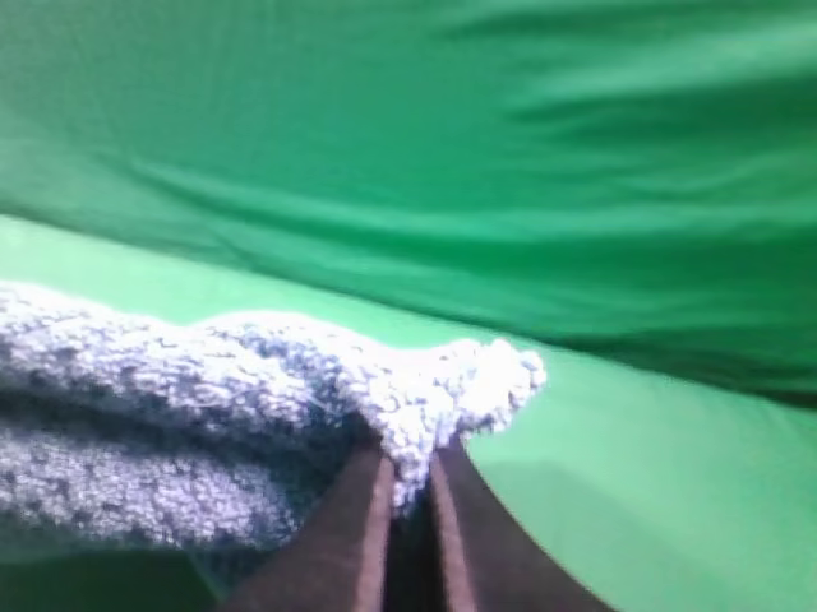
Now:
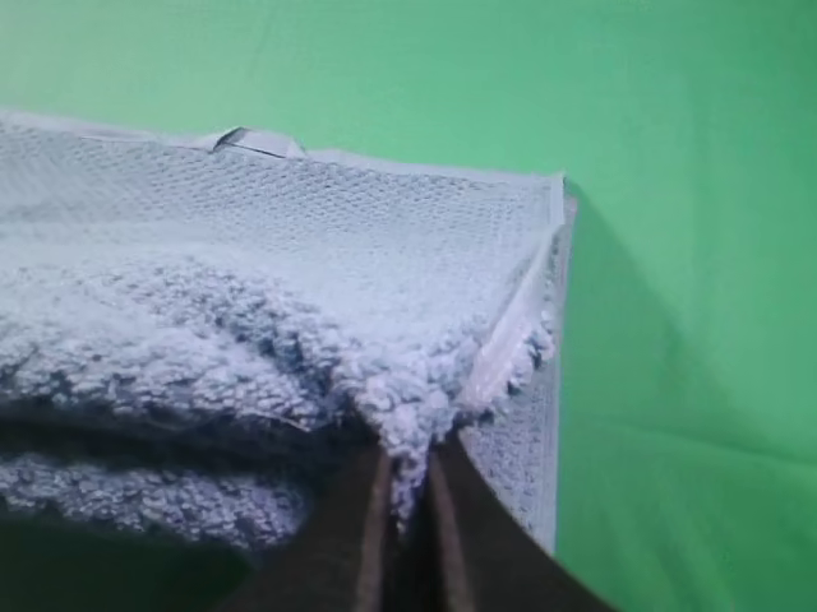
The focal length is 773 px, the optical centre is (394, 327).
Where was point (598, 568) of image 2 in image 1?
out of view
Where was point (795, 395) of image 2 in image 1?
out of view
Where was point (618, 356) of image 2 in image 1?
out of view
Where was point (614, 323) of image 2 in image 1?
out of view
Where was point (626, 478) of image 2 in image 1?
out of view
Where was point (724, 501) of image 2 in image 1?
out of view
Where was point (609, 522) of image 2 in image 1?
out of view
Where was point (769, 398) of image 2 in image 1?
out of view
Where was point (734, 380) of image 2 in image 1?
out of view
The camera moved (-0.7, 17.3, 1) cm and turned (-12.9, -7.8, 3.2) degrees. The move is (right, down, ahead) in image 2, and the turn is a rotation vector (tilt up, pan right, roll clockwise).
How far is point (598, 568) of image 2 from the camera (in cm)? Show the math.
Same point in image 1: out of view, so can't triangulate
Depth ≈ 39.3 cm
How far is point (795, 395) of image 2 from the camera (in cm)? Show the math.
Same point in image 1: out of view, so can't triangulate
Depth ≈ 41.6 cm
